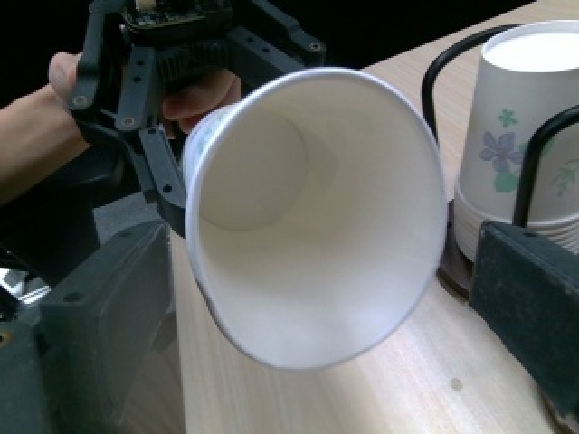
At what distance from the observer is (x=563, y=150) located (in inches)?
6.96

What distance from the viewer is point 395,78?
0.485 metres

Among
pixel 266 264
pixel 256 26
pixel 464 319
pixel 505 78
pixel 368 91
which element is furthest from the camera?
pixel 464 319

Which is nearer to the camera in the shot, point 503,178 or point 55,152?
point 503,178

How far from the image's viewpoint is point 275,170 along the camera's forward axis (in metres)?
0.157

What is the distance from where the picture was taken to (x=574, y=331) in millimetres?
64

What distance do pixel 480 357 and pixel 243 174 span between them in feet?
0.543

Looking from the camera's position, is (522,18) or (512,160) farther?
(522,18)

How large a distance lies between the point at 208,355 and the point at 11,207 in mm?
267

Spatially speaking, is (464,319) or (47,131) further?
(47,131)

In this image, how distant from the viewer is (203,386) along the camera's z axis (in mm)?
245

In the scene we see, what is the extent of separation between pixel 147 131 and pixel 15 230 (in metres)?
0.332

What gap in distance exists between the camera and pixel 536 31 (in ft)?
0.616

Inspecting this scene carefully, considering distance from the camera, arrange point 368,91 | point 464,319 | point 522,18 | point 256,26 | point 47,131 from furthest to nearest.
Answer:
point 522,18 > point 47,131 > point 464,319 > point 256,26 > point 368,91

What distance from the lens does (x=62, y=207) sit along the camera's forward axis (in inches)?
15.32

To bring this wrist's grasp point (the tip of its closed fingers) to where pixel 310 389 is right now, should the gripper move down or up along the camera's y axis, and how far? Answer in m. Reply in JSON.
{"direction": "down", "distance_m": 0.093}

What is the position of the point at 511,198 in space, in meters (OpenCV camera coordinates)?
(0.111, -0.010, 0.198)

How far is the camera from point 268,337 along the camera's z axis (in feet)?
0.343

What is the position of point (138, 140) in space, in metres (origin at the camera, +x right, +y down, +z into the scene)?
(-0.057, -0.029, 0.146)

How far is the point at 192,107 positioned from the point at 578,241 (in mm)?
219

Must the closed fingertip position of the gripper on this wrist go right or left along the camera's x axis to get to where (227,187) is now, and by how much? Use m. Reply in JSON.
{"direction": "left", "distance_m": 0.032}

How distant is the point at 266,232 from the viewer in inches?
6.45

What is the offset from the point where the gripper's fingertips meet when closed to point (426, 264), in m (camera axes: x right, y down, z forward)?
(0.030, 0.007, -0.003)

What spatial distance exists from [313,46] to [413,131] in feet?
0.341

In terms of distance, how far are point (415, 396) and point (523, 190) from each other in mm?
119

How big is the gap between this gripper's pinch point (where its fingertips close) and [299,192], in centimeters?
5.4

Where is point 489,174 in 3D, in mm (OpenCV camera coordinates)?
(101, -22, 199)
